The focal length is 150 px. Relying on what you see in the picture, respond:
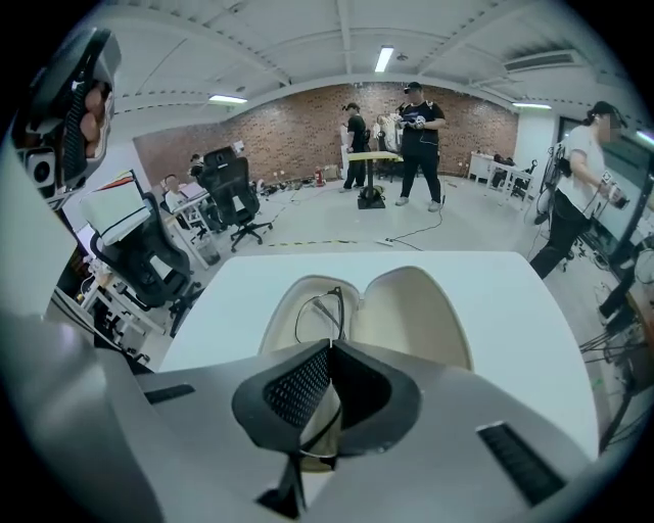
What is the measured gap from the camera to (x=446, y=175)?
3.466m

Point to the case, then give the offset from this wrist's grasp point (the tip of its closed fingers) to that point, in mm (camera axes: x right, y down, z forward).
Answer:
[409,305], offset (83, -13, 32)

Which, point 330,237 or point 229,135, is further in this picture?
point 229,135

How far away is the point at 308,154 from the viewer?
3722 millimetres

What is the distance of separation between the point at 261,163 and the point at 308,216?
11.045 feet

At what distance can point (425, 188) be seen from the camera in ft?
8.755

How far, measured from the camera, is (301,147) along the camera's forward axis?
360.8 centimetres

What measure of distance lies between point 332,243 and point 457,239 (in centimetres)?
142.5

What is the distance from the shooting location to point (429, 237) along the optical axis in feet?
5.018

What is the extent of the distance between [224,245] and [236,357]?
2381 millimetres

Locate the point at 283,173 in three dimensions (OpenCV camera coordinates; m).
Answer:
(-1.417, -2.740, 4.113)

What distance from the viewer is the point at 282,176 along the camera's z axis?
4174 millimetres

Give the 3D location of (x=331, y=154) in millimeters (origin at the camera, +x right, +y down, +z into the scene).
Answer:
(17, -2977, 3659)

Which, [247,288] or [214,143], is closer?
[247,288]

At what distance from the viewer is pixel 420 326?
0.122 meters

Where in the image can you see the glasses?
(315,313)

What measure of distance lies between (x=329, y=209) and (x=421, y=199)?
1.574m

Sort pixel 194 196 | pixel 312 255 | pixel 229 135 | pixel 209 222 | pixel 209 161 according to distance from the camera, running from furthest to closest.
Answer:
pixel 229 135, pixel 209 222, pixel 194 196, pixel 209 161, pixel 312 255

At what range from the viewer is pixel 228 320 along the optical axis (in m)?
0.185
